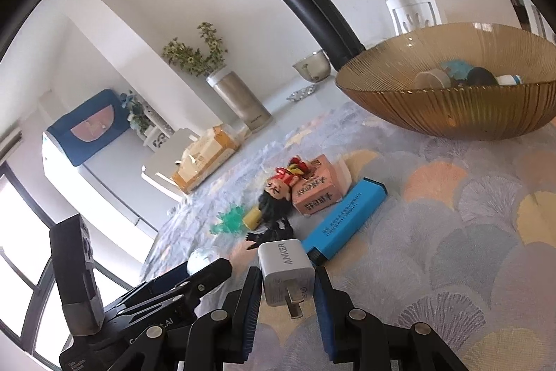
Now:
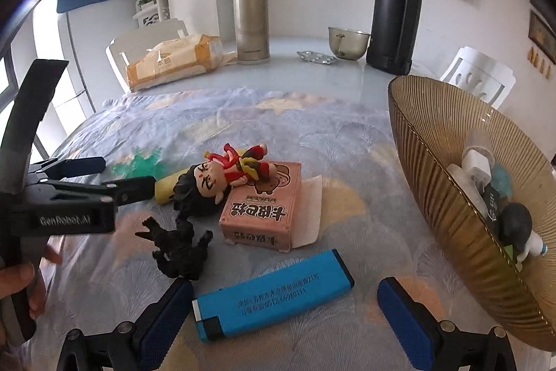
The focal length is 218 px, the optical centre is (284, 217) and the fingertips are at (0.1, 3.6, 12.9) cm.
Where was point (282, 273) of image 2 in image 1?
[340, 205]
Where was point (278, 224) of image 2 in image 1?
[325, 183]
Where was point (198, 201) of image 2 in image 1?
[276, 206]
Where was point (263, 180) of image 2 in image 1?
[306, 172]
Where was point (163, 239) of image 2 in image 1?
[263, 238]
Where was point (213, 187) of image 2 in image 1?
[280, 190]
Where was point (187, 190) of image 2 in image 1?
[267, 201]
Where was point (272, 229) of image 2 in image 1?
[323, 188]
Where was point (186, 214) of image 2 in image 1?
[272, 219]
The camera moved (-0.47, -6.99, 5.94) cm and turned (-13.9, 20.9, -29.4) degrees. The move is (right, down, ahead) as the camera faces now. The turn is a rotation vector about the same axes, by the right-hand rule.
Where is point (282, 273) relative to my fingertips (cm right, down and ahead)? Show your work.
Same point in image 1: (340, 205)
Lens distortion: small
Corrected for the turn = (340, 205) rotated by (13.9, -20.9, 29.4) degrees = (275, 163)
Shift in y = 163 − 273 = -110 px
Pixels from centre = 163 − 217 = -54 px
Depth = (focal length × move down − pixels from centre × move ahead) / shift = (218 × (-6.99) − (-54) × 5.94) / (-110) = (-1523.82 − (-320.76)) / (-110) = -1203.06 / (-110) = 10.9 cm
Right of the camera = (x − centre x) × depth / focal length = (282 − 284) × 10.9 / 218 = -0.1 cm
Down from the camera = (y − centre y) × depth / focal length = (273 − 217) × 10.9 / 218 = 2.8 cm
From the fingertips = (right, down, depth) − fingertips = (-0.1, 2.8, 10.9) − (0.1, 3.6, 12.9) = (-0.2, -0.8, -2.0) cm
Between the fingers? maybe
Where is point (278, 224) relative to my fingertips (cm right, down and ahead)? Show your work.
Same point in image 1: (325, 183)
Lens distortion: small
Corrected for the turn = (325, 183) rotated by (13.9, -20.9, 29.4) degrees = (274, 134)
Shift in y = 134 − 224 = -90 px
Pixels from centre = 134 − 217 = -83 px
Depth = (focal length × move down − pixels from centre × move ahead) / shift = (218 × (-6.99) − (-83) × 5.94) / (-90) = (-1523.82 − (-493.02)) / (-90) = -1030.8 / (-90) = 11.5 cm
Right of the camera = (x − centre x) × depth / focal length = (278 − 284) × 11.5 / 218 = -0.3 cm
Down from the camera = (y − centre y) × depth / focal length = (224 − 217) × 11.5 / 218 = 0.4 cm
From the fingertips = (right, down, depth) − fingertips = (-0.3, 0.4, 11.5) − (0.1, 3.6, 12.9) = (-0.4, -3.2, -1.4) cm
Between the fingers? no
